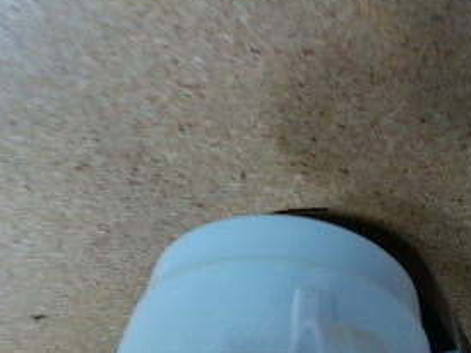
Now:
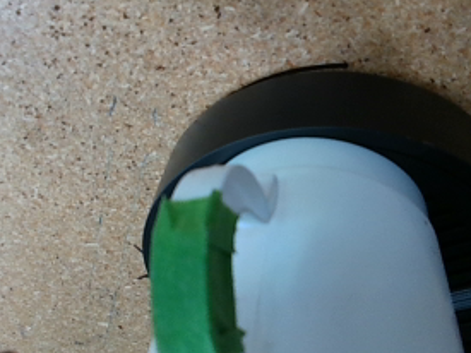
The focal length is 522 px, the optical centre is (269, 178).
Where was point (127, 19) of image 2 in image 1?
[182, 177]
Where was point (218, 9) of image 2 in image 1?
[243, 175]
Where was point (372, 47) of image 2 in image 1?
[343, 200]
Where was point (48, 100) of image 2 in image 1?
[118, 221]
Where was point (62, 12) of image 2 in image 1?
[138, 171]
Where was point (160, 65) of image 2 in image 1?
[200, 204]
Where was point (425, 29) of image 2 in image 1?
[376, 193]
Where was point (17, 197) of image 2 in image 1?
[80, 282]
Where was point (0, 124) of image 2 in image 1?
[79, 234]
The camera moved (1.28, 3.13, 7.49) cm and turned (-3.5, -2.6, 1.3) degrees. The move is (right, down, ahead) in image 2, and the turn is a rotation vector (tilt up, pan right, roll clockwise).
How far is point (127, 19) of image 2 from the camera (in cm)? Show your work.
Same point in image 1: (182, 177)
Lens distortion: small
With the camera's turn undone = (182, 177) rotated by (3.5, 2.6, -1.3) degrees = (206, 147)
Disparity in y = 147 - 19 = 128 px
Pixels from centre = 147 - 178 = -31 px
Depth = (focal length * move down - pixels from centre * move ahead) / disparity = (522 * 3.13 - (-31) * 7.49) / 128 = (1633.86 - (-232.19)) / 128 = 1866.05 / 128 = 14.6 cm
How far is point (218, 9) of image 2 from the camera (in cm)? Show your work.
Same point in image 1: (243, 175)
Lens distortion: small
With the camera's turn undone = (243, 175) rotated by (3.5, 2.6, -1.3) degrees = (266, 143)
Disparity in y = 143 - 9 = 134 px
Pixels from centre = 143 - 178 = -35 px
Depth = (focal length * move down - pixels from centre * move ahead) / disparity = (522 * 3.13 - (-35) * 7.49) / 134 = (1633.86 - (-262.15)) / 134 = 1896.01 / 134 = 14.1 cm
